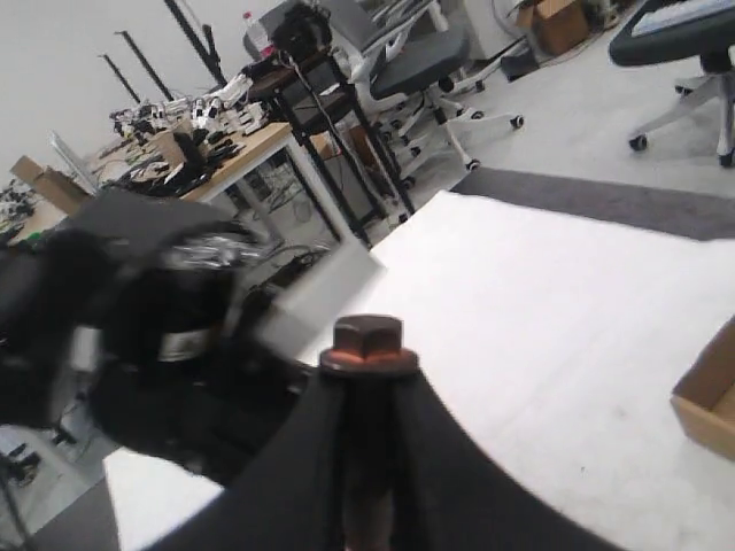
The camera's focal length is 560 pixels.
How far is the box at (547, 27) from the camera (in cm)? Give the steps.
Real size ~ 34.7 cm
Edge pixels: (523, 27), (588, 27)
Size in pixels = 588 - 523 = 65 px
Distance from the camera = focal length * real size / size in pixels = 560 * 34.7 / 65 = 299.0 cm
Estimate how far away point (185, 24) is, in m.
1.95
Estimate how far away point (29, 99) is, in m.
3.77
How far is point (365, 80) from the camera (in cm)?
253.3
